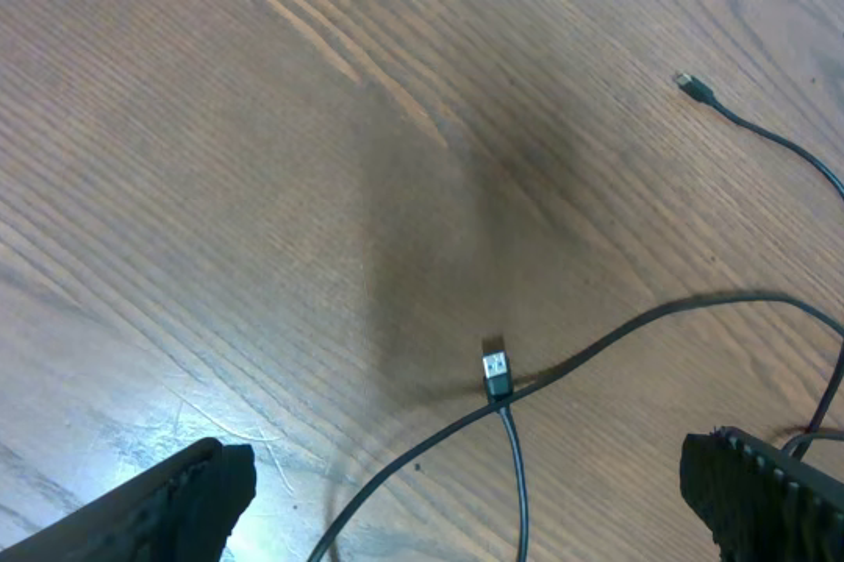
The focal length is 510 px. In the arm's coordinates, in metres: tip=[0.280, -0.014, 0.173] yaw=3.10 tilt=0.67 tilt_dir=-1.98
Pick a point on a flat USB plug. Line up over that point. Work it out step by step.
Flat USB plug: pixel (496, 372)
Where the gripper would land: (368, 399)
Gap right in the image ≈ 0.069 m
Gap up in the image ≈ 0.015 m
Image right, in the arm's axes = (cos(yaw), sin(yaw)) = (cos(3.10), sin(3.10)) = (-0.999, 0.042)
Image up, in the arm's axes = (-sin(yaw), cos(yaw)) = (-0.042, -0.999)
Move = gap right × image right + gap up × image up = 0.069 × (-0.999, 0.042) + 0.015 × (-0.042, -0.999) = (-0.070, -0.012) m
Goal = tip + move = (0.280, -0.014) + (-0.070, -0.012) = (0.210, -0.026) m
Distance to move = √((-0.070)² + (-0.012)²) = 0.071 m
Lined up before moving (within 0.02 m)? 0.071 ≥ 0.02, so no
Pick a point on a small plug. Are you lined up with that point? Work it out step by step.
Small plug: pixel (690, 83)
Where the gripper would land: (368, 399)
Gap right in the image ≈ 0.209 m
Gap up in the image ≈ 0.214 m
Image right, in the arm's axes = (cos(yaw), sin(yaw)) = (cos(3.10), sin(3.10)) = (-0.999, 0.042)
Image up, in the arm's axes = (-sin(yaw), cos(yaw)) = (-0.042, -0.999)
Move = gap right × image right + gap up × image up = 0.209 × (-0.999, 0.042) + 0.214 × (-0.042, -0.999) = (-0.218, -0.205) m
Goal = tip + move = (0.280, -0.014) + (-0.218, -0.205) = (0.062, -0.219) m
Distance to move = √((-0.218)² + (-0.205)²) = 0.299 m
Lined up (within 0.02 m)? 0.299 ≥ 0.02, so no
